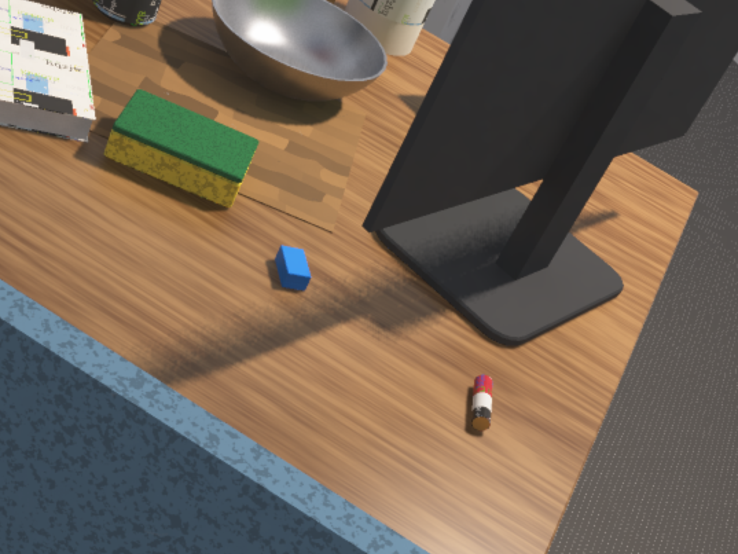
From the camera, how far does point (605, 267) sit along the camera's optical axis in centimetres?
113.9

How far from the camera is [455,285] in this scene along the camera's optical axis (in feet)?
3.312

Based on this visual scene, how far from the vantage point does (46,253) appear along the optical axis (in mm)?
851

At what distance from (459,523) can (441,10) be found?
183.7 centimetres

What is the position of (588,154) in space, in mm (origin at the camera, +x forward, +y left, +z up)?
(980, -180, 100)

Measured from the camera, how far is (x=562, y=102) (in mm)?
937

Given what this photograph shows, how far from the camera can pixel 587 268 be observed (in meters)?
1.123

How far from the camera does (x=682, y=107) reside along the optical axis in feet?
3.816

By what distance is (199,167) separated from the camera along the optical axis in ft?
3.152

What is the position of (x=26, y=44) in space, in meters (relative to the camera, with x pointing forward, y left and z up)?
(1.012, 0.282, 0.192)

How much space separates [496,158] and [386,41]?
458 millimetres

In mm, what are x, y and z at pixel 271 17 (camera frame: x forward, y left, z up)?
(1234, 99, 265)

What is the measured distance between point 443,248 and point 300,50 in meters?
0.312

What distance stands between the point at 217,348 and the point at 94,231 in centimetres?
13.5

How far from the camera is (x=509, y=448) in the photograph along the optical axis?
884 mm

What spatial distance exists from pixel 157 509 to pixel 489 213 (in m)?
0.655

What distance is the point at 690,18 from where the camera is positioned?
93.9 centimetres
